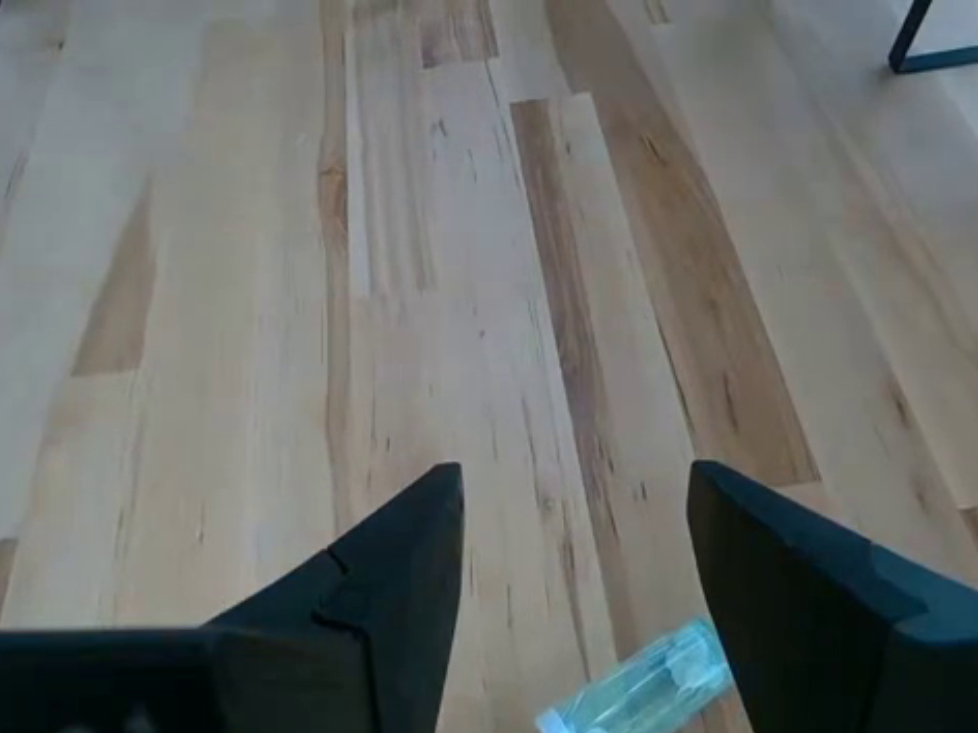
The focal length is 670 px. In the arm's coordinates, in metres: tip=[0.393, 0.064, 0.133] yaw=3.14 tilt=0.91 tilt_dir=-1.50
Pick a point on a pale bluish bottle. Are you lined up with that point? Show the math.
Pale bluish bottle: at (630, 707)
Going straight down, the gripper lands at: (590, 638)
Offset right in the image ~ 0.011 m
Offset up in the image ~ -0.022 m
Image right, in the arm's axes = (cos(yaw), sin(yaw)) = (cos(3.14), sin(3.14)) = (-1.000, 0.002)
Image up, in the arm's axes = (-sin(yaw), cos(yaw)) = (-0.002, -1.000)
Move = offset right * image right + offset up * image up = 0.011 * (-1.000, 0.002) + (-0.022) * (-0.002, -1.000) = (-0.011, 0.022) m
Goal = tip + move = (0.393, 0.064) + (-0.011, 0.022) = (0.382, 0.086) m
Distance to move = sqrt((-0.011)**2 + 0.022**2) = 0.025 m
Lined up (within 0.02 m)? 0.025 >= 0.02, so no
